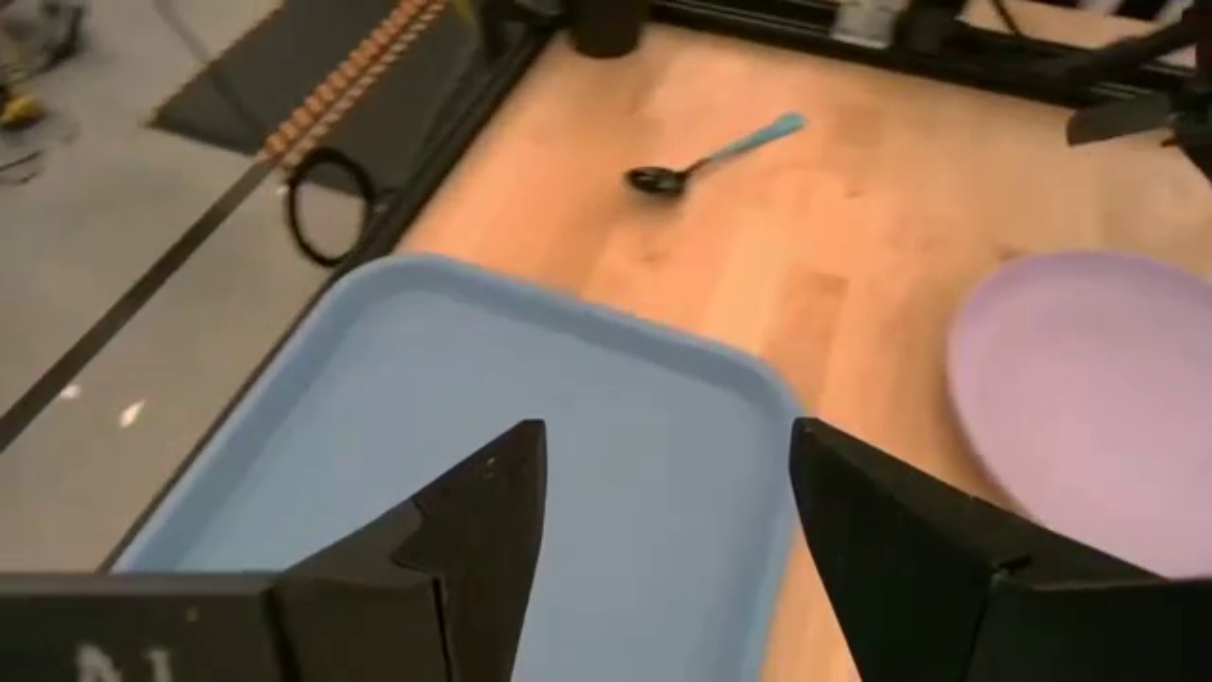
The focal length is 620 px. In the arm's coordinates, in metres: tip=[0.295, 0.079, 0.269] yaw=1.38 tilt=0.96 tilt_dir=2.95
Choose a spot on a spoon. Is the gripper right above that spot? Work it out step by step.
Spoon: pixel (658, 180)
Where the gripper would land: (627, 673)
Offset right in the image ≈ 0.029 m
Offset up in the image ≈ 0.368 m
Image right, in the arm's axes = (cos(yaw), sin(yaw)) = (cos(1.38), sin(1.38)) = (0.190, 0.982)
Image up, in the arm's axes = (-sin(yaw), cos(yaw)) = (-0.982, 0.190)
Move = offset right × image right + offset up × image up = 0.029 × (0.190, 0.982) + 0.368 × (-0.982, 0.190) = (-0.356, 0.098) m
New position = tip + move = (0.295, 0.079) + (-0.356, 0.098) = (-0.061, 0.177) m
Distance to move = √((-0.356)² + 0.098²) = 0.369 m
Lined up (within 0.02 m)? 0.369 ≥ 0.02, so no
